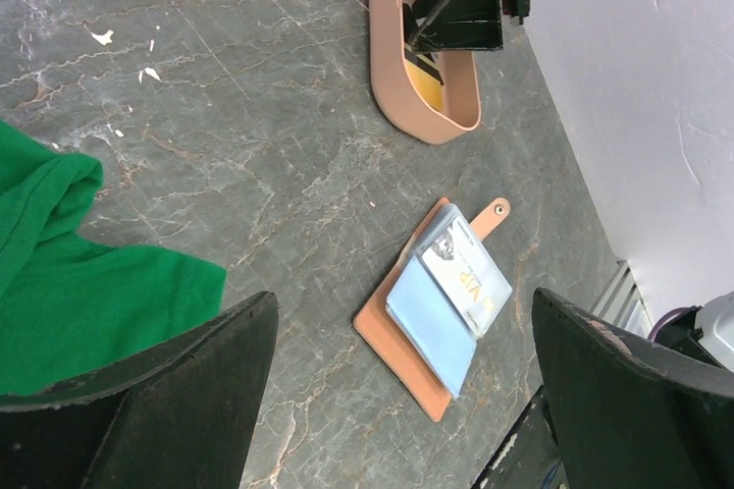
Quick one: fingertip distance to the pale silver credit card?
A) 20.7 centimetres
B) 10.4 centimetres
A
